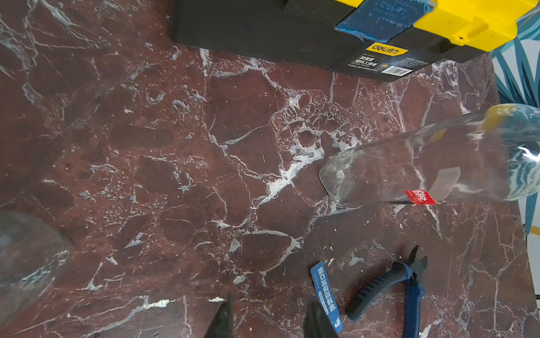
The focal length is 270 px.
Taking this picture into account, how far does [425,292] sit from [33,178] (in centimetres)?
45.1

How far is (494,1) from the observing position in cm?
24.1

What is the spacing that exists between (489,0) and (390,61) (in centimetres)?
11.0

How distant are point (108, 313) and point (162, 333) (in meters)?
0.05

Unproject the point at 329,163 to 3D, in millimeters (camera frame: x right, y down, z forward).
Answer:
(75, -7, 335)

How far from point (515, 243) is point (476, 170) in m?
0.50

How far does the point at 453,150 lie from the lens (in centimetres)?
20.4

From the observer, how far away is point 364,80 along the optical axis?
15.66 inches

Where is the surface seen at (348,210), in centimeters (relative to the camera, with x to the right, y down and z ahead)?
(10.3, 5.1, 35.3)

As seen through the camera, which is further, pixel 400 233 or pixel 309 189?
pixel 400 233

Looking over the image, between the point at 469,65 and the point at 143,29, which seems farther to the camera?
the point at 469,65

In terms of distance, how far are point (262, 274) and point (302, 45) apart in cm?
23.5

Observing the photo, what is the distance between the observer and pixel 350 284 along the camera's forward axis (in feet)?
1.11

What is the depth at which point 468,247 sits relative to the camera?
0.46 meters

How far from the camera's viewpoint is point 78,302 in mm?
217

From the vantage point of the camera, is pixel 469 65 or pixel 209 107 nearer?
pixel 209 107

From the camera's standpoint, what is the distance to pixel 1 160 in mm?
206

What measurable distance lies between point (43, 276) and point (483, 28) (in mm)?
447

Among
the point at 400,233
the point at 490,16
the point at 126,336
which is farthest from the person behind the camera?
the point at 400,233

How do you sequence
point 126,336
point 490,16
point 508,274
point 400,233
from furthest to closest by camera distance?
point 508,274 → point 400,233 → point 490,16 → point 126,336

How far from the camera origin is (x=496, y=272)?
1.606 ft

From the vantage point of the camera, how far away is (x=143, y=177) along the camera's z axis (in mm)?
249

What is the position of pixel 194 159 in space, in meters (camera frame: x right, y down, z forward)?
(-0.077, -0.009, 0.271)
